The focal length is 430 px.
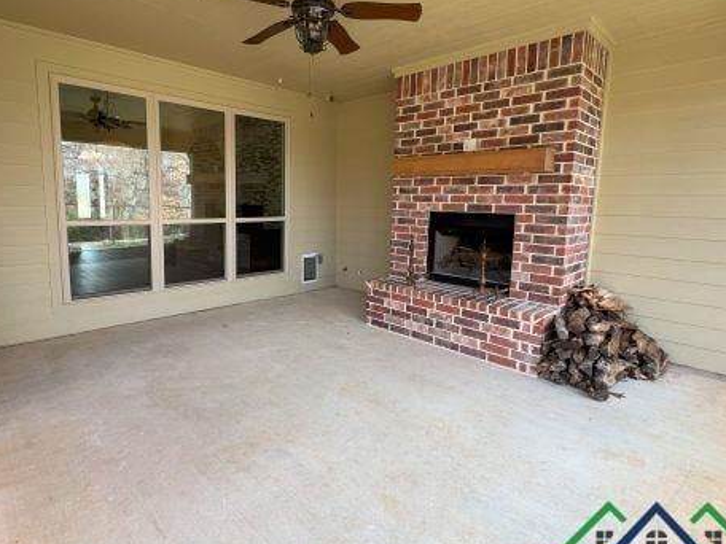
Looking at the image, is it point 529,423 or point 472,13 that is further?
point 472,13

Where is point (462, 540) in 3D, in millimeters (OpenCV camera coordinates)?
(362, 1007, 1702)

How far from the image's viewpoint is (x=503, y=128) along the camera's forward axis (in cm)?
371

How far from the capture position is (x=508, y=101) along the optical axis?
12.0ft

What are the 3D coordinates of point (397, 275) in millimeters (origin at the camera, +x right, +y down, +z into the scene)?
(328, 29, 4515)

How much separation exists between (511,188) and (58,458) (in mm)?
3595

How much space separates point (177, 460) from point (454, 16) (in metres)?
3.39

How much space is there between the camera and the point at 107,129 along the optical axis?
147 inches

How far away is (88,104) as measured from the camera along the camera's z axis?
3.60 metres

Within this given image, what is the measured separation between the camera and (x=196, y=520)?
1671 millimetres

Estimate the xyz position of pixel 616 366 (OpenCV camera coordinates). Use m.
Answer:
(1.76, 0.65, 3.23)

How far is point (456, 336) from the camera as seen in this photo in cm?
371

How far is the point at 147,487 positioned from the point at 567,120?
3.64m

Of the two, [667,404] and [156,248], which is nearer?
[667,404]

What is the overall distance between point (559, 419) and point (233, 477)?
1.89 metres

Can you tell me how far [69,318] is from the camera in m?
3.66

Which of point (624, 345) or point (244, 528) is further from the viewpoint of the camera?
point (624, 345)

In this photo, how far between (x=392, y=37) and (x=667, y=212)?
2595 millimetres

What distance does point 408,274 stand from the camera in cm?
433

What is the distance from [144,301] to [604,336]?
13.3ft

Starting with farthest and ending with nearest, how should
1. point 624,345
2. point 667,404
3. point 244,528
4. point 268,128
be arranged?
point 268,128 > point 624,345 > point 667,404 > point 244,528

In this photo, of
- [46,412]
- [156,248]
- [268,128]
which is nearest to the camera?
[46,412]

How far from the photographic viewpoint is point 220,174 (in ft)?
15.3
